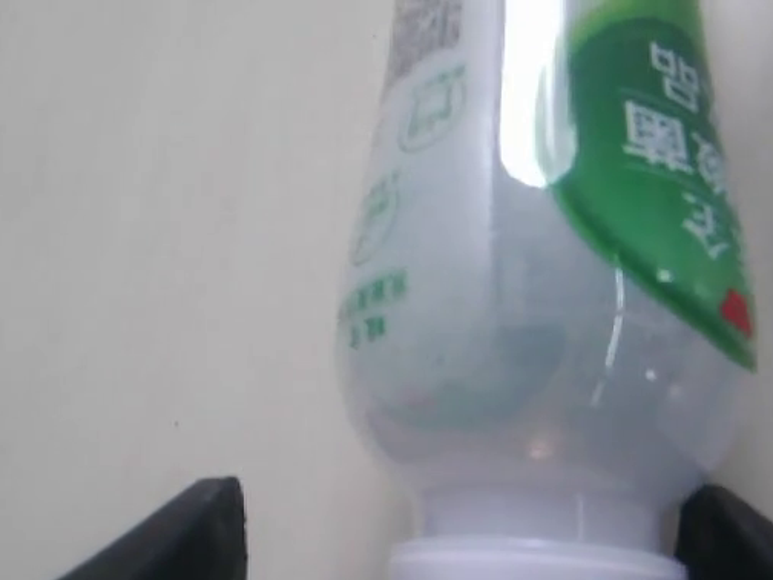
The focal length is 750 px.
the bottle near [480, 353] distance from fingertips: 1.6 inches
